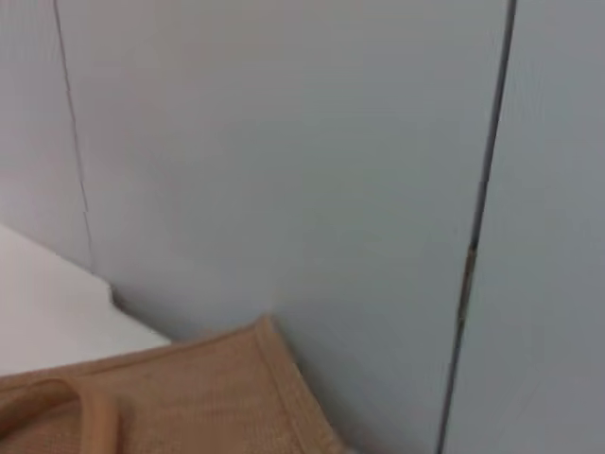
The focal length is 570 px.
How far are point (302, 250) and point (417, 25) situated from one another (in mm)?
171

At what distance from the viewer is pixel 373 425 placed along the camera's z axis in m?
0.405

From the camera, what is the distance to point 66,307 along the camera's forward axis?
51.8 centimetres

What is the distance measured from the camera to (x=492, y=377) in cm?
33.5

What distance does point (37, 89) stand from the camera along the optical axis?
1.808 feet

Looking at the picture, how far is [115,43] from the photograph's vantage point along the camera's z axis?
1.476 feet

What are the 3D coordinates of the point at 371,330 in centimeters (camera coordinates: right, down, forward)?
(4.2, 6.8, 38.2)

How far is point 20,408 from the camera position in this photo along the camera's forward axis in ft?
1.275

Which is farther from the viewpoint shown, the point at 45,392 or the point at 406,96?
the point at 45,392

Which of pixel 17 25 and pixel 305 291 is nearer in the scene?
pixel 305 291

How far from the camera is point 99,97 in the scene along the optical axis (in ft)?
1.612

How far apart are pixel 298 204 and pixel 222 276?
0.117 metres

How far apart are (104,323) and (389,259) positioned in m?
0.275

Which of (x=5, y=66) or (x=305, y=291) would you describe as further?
(x=5, y=66)

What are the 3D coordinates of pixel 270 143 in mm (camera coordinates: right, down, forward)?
(-25, -57, 382)

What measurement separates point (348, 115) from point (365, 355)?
0.164 meters

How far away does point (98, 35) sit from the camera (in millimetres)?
460

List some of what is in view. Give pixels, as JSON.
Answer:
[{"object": "handbag", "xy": [209, 388]}]
